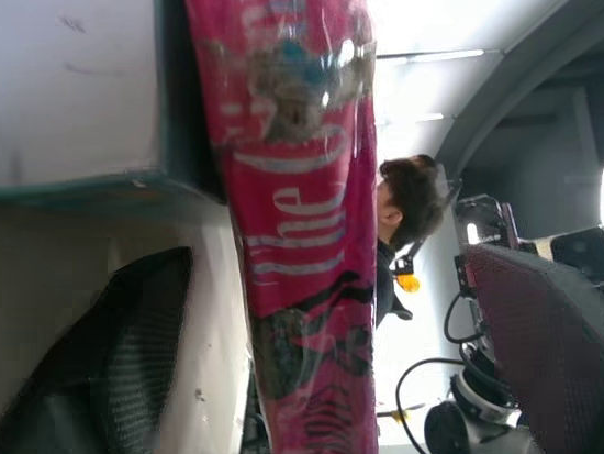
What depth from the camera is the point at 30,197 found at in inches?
2.48

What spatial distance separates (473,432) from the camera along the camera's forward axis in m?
0.398

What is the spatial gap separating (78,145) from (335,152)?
3.8cm

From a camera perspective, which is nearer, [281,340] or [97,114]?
[97,114]

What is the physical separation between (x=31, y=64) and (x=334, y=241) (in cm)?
5.4

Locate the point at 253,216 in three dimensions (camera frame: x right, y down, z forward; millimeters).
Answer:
(-8, -2, 71)

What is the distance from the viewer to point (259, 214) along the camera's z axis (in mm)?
70

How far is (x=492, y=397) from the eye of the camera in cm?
38.3

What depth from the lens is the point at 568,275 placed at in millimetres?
74

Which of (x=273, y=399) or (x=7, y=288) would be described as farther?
(x=273, y=399)

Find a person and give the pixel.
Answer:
[409, 208]

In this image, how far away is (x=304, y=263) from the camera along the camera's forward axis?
7.4 cm

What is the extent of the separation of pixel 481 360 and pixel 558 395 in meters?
0.352

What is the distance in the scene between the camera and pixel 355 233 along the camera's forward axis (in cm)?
7.6

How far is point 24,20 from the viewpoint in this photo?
0.198 feet

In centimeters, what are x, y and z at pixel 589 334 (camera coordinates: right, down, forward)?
(4.2, 1.6, 6.4)

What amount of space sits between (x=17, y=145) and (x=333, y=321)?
6.1 centimetres
